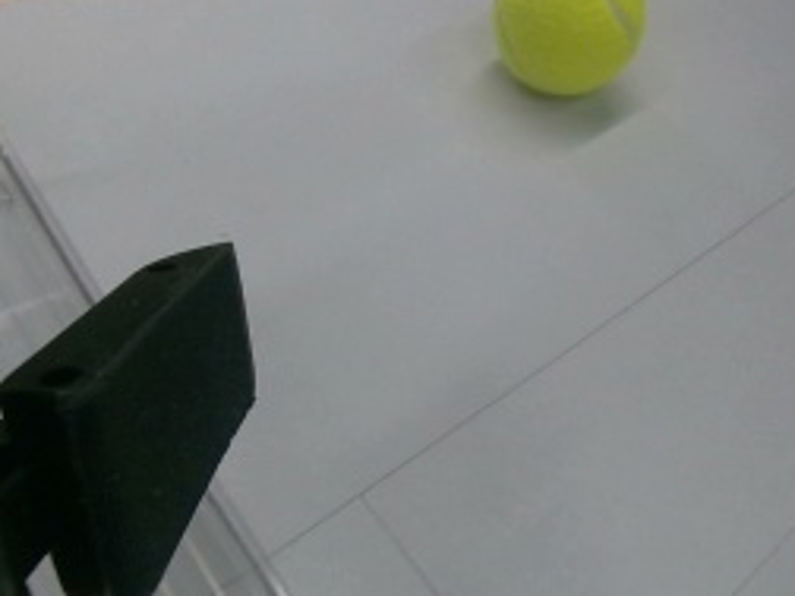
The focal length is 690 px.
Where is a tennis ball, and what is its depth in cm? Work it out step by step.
Position in the image: (569, 11)
Edges: (496, 28), (641, 28)
Span in pixels = 641 − 496 = 145 px
Physical span ≈ 6.2 cm
Distance = focal length × physical span ÷ span in pixels = 690 × 6.2 ÷ 145 = 29.5 cm
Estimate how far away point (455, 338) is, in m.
0.24
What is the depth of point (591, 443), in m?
0.22
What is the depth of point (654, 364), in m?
0.24
